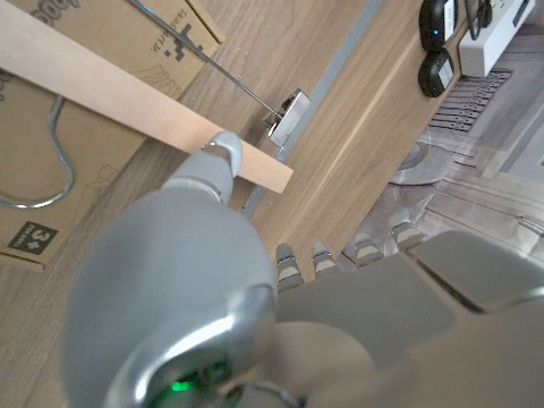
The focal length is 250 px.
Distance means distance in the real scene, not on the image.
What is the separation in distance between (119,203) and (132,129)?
0.361ft

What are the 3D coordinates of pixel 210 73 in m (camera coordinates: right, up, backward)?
(-0.059, 0.118, -0.258)

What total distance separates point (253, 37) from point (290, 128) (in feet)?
0.333

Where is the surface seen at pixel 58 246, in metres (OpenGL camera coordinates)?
(-0.153, -0.029, -0.199)

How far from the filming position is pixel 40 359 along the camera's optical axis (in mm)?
300

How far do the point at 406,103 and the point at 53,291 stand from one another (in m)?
0.538

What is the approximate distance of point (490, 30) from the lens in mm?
396

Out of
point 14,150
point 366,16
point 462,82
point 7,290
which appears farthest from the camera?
point 462,82

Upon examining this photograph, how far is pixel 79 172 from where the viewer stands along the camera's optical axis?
18.4 centimetres

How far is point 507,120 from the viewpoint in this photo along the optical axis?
0.387 meters

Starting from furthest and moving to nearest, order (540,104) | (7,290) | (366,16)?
(540,104) → (366,16) → (7,290)

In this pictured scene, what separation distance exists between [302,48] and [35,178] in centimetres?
26.4

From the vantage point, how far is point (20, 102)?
0.158m

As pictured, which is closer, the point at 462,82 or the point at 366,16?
the point at 366,16

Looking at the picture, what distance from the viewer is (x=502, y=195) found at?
13.41 inches

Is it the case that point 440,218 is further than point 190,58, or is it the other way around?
point 440,218

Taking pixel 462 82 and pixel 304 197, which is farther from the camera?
pixel 462 82

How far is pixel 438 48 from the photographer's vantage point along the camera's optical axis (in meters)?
0.378

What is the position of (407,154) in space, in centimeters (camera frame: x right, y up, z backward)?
(28.1, 9.3, -49.7)

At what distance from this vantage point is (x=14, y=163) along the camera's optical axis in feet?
0.550

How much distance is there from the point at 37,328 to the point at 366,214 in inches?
19.85

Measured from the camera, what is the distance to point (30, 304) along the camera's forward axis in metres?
0.270

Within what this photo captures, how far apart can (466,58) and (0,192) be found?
24.92 inches
